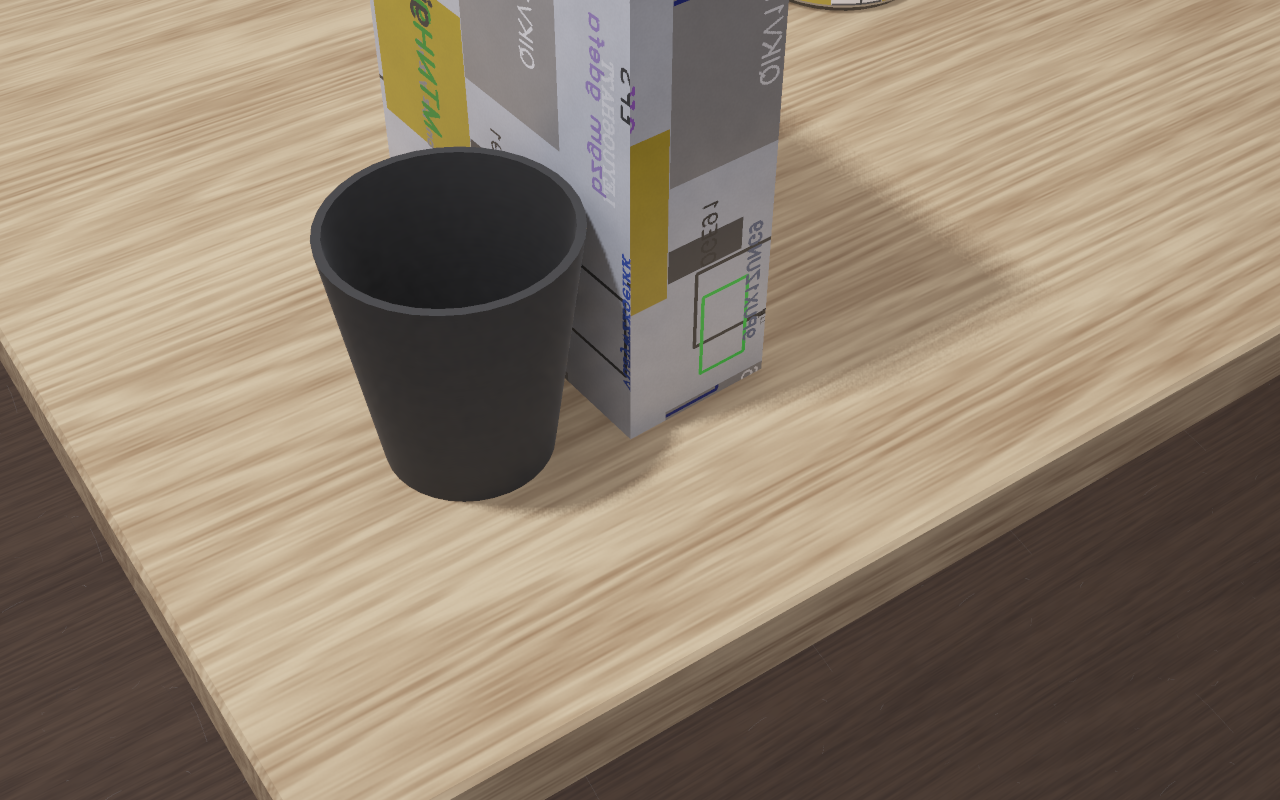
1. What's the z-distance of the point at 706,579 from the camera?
48.9 cm
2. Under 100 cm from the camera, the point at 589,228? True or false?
True
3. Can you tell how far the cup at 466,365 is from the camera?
45.9 cm
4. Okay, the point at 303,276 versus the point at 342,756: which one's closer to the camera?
The point at 342,756
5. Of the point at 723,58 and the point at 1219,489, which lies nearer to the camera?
The point at 723,58
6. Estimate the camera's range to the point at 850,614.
50.9 cm
